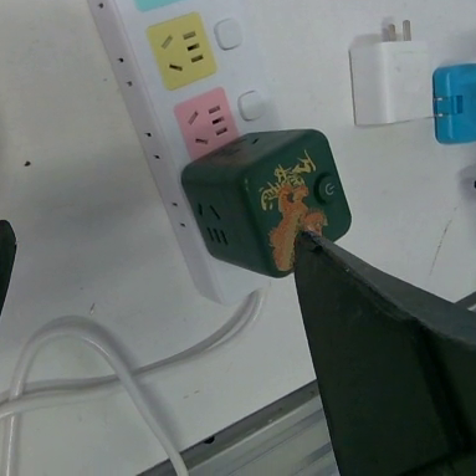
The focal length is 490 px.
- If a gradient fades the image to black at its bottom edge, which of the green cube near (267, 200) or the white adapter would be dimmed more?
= the green cube
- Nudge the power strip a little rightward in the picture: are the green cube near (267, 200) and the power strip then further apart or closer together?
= closer together
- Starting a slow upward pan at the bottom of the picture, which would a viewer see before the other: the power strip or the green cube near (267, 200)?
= the green cube
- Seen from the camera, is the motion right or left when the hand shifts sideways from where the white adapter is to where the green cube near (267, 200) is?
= left
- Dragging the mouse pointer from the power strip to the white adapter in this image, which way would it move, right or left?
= right
